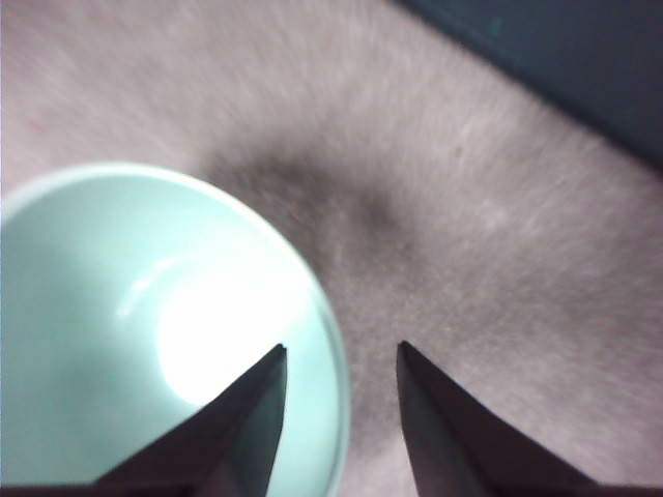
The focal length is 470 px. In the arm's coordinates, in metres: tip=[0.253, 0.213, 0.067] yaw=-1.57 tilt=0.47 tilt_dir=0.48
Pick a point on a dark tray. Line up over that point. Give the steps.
Dark tray: at (580, 62)
Going straight down, the gripper lands at: (346, 356)
Error right in the picture ≈ 0.066 m
Error up in the picture ≈ 0.090 m
Picture right, in the arm's axes = (cos(yaw), sin(yaw)) = (cos(-1.57), sin(-1.57)) = (0.001, -1.000)
Picture up, in the arm's axes = (-sin(yaw), cos(yaw)) = (1.000, 0.001)
Move = error right × picture right + error up × picture up = 0.066 × (0.001, -1.000) + 0.090 × (1.000, 0.001) = (0.090, -0.066) m
New position = tip + move = (0.253, 0.213) + (0.090, -0.066) = (0.343, 0.147) m
Distance to move = √(0.090² + (-0.066)²) = 0.112 m
Already lined up (within 0.02 m)? 0.112 ≥ 0.02, so no
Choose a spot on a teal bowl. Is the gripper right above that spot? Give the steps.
Teal bowl: at (125, 331)
Going straight down, the gripper lands at: (346, 356)
Error right in the picture ≈ -0.084 m
Error up in the picture ≈ 0.000 m
Picture right, in the arm's axes = (cos(yaw), sin(yaw)) = (cos(-1.57), sin(-1.57)) = (0.001, -1.000)
Picture up, in the arm's axes = (-sin(yaw), cos(yaw)) = (1.000, 0.001)
Move = error right × picture right + error up × picture up = -0.084 × (0.001, -1.000) + 0.000 × (1.000, 0.001) = (0.000, 0.084) m
New position = tip + move = (0.253, 0.213) + (0.000, 0.084) = (0.253, 0.297) m
Distance to move = √(0.000² + 0.084²) = 0.084 m
Lined up (within 0.02 m)? 0.084 ≥ 0.02, so no
